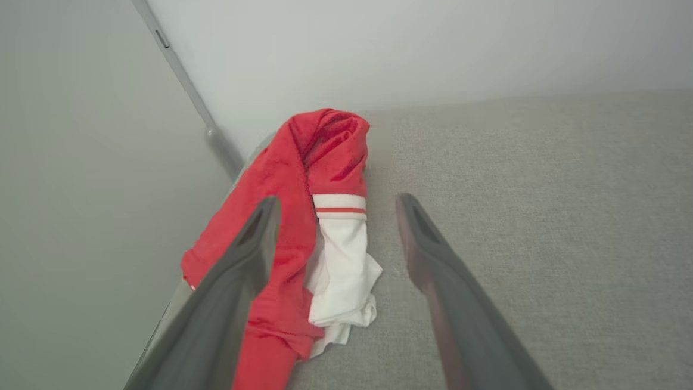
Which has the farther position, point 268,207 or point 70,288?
point 70,288

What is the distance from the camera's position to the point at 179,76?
1.965 ft

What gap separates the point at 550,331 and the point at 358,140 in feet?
0.622

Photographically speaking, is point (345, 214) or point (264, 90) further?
point (264, 90)

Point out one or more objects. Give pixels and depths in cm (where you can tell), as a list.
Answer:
- grey vertical strip (180, 77): 59.9 cm
- garment (317, 227)

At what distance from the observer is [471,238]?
0.787 feet

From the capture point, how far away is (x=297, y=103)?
63.8 centimetres

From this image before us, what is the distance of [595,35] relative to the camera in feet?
1.442

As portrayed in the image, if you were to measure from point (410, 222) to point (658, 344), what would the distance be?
20.5cm

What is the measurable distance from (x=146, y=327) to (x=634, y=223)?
69.8cm

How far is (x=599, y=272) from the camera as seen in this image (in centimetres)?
20.0

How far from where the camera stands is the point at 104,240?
454 millimetres

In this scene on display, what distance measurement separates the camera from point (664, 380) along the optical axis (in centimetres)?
15.5

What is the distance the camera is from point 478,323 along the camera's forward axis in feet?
0.200

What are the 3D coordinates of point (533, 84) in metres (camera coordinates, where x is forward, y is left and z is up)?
(0.515, -0.345, 0.204)

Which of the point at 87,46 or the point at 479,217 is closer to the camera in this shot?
the point at 479,217

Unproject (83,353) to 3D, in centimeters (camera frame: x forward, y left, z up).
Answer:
(41.8, 38.5, -23.3)

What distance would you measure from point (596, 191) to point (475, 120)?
0.158 m
